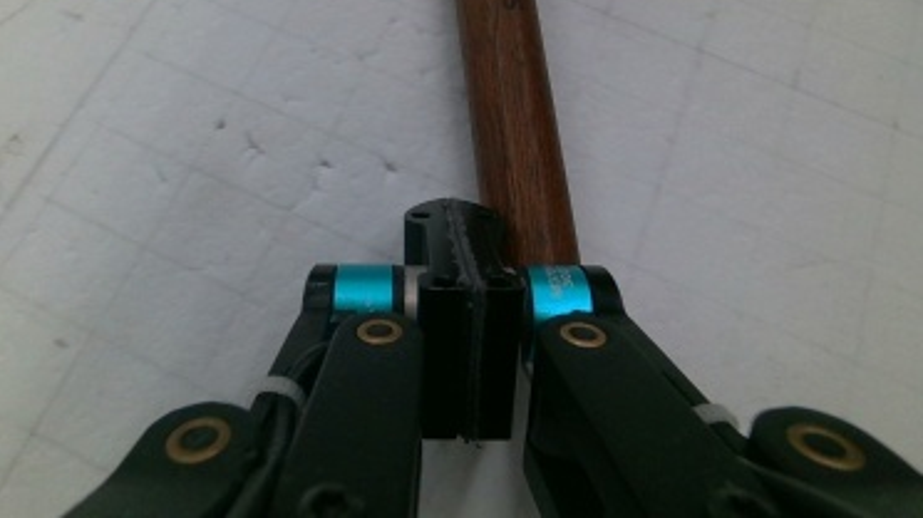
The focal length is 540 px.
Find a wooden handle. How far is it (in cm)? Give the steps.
Position in the image: (522, 189)
Endpoints: (471, 100), (549, 86)
Size in the image = sqrt((549 - 471)**2 + (100 - 86)**2) = 79 px
True size ~ 1.4 cm
Distance from the camera = focal length * true size / size in the image = 540 * 1.4 / 79 = 9.6 cm
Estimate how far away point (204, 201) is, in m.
0.115
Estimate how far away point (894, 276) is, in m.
0.115
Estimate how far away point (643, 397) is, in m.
0.059
